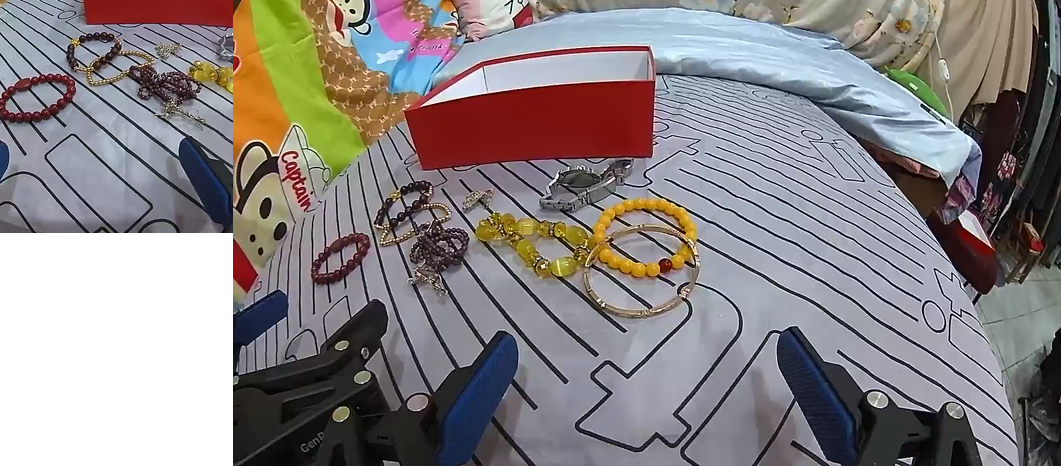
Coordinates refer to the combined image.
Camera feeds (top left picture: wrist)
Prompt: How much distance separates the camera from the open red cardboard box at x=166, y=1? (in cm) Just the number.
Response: 20.9

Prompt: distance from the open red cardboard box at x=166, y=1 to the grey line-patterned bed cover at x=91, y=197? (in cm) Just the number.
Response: 21.3

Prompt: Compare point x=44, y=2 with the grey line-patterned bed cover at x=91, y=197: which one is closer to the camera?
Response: grey line-patterned bed cover at x=91, y=197

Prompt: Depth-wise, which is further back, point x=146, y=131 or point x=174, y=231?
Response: point x=146, y=131

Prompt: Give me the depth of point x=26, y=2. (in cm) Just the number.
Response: 29.7

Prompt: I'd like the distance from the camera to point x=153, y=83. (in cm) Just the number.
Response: 17.1

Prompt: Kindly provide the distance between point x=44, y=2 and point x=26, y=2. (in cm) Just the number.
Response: 4.0

